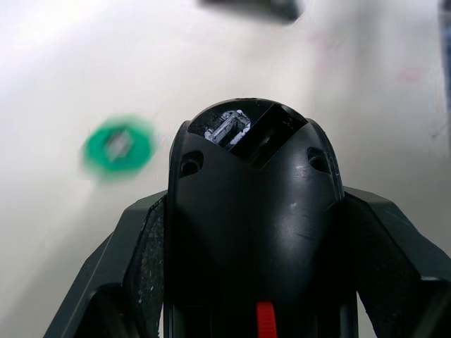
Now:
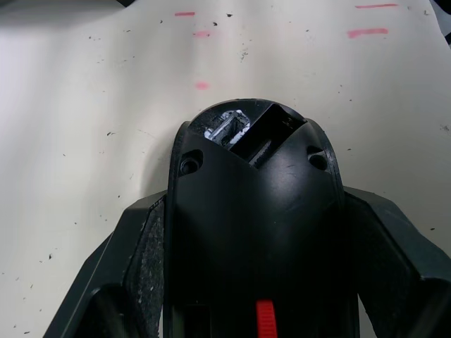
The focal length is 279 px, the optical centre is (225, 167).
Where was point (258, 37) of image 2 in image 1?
[345, 59]
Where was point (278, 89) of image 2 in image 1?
[348, 84]
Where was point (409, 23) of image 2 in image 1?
[427, 81]
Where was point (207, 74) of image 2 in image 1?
[314, 65]
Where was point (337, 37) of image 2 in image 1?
[386, 74]
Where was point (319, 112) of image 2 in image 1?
[366, 99]
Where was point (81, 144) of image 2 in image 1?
[247, 70]
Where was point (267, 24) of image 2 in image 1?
[351, 55]
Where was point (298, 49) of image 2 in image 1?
[364, 71]
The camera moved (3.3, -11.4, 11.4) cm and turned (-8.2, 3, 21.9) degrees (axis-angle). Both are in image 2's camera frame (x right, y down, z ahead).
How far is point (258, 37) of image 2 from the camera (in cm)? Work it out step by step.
Match in image 1: (345, 59)
Lens distortion: small
Without the rotation = (345, 59) rotated by (8.2, -3, -21.9) degrees = (278, -24)
Disparity in y = -24 − 37 = -61 px
Pixels from centre = -24 − 167 = -191 px
Depth = (focal length × move down − pixels from centre × move ahead) ÷ disparity = (279 × (-11.4) − (-191) × 11.4) ÷ (-61) = (-3180.6 − (-2177.4)) ÷ (-61) = -1003.2 ÷ (-61) = 16.4 cm
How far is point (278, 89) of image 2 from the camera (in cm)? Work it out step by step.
Match in image 1: (348, 84)
Lens distortion: small
Without the rotation = (348, 84) rotated by (8.2, -3, -21.9) degrees = (290, 1)
Disparity in y = 1 − 89 = -88 px
Pixels from centre = 1 − 167 = -166 px
Depth = (focal length × move down − pixels from centre × move ahead) ÷ disparity = (279 × (-11.4) − (-166) × 11.4) ÷ (-88) = (-3180.6 − (-1892.4)) ÷ (-88) = -1288.2 ÷ (-88) = 14.6 cm
